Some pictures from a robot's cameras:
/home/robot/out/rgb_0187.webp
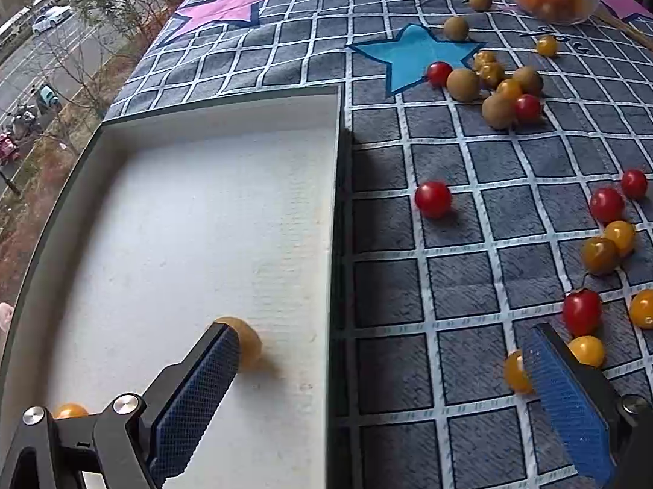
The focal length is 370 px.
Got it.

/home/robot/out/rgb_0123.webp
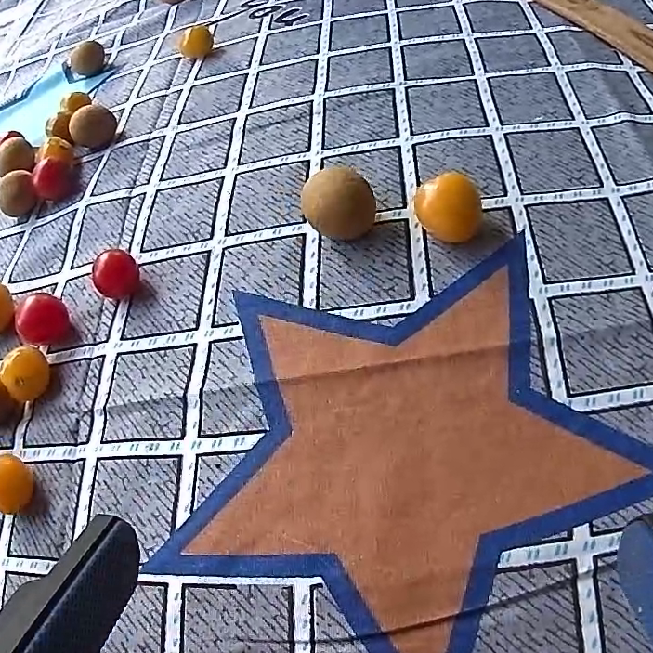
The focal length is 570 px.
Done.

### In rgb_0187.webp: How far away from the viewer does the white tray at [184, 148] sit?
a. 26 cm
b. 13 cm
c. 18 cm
a

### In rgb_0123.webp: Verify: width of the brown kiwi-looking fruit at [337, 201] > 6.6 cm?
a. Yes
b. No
b

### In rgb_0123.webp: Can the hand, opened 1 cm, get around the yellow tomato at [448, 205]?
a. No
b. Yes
a

